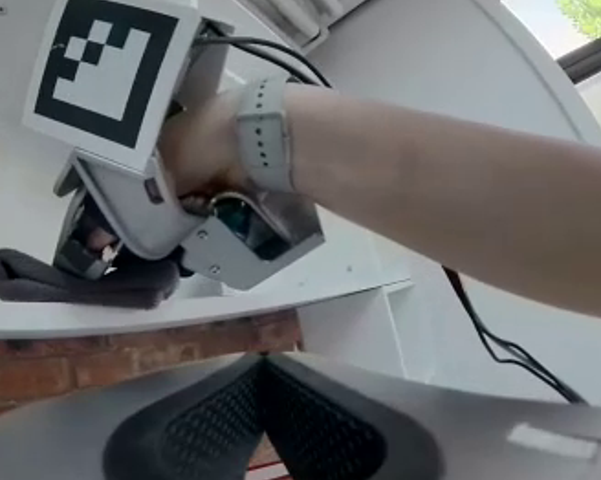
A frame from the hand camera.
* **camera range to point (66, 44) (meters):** 0.069
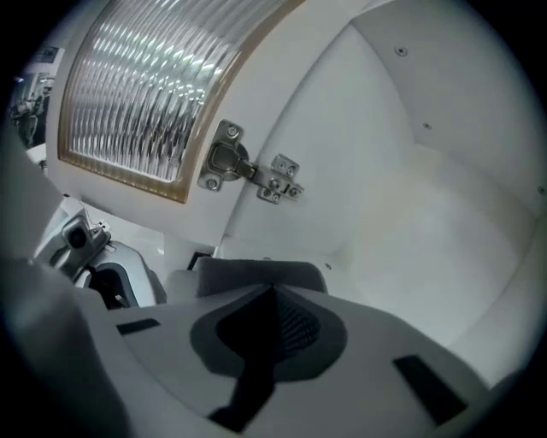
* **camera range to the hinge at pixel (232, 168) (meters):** 0.106
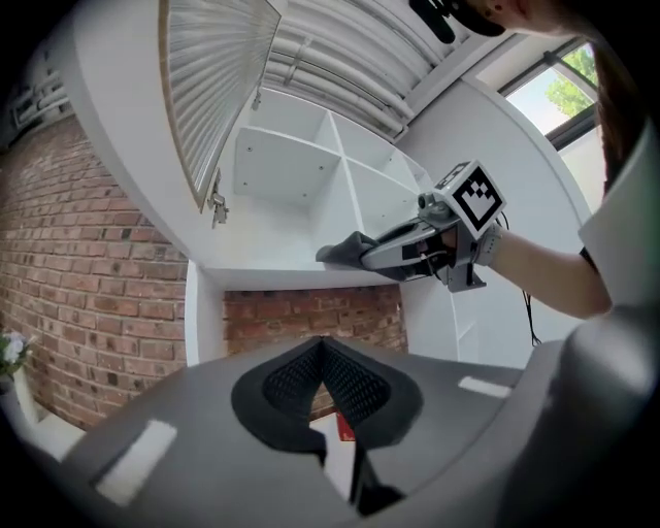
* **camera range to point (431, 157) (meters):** 1.052
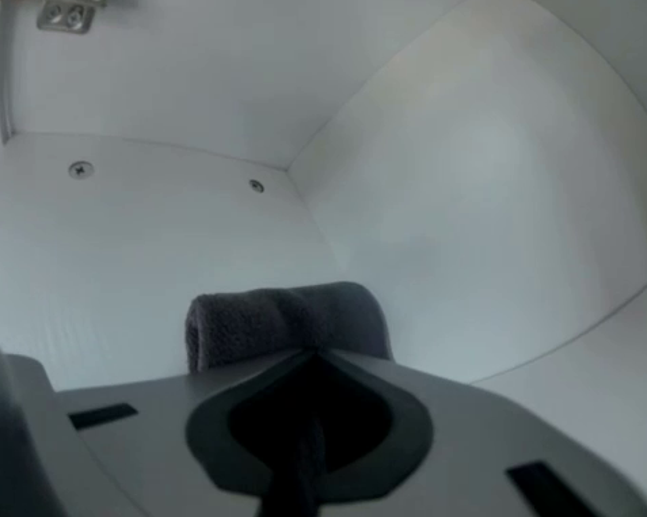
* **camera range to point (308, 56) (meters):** 0.106
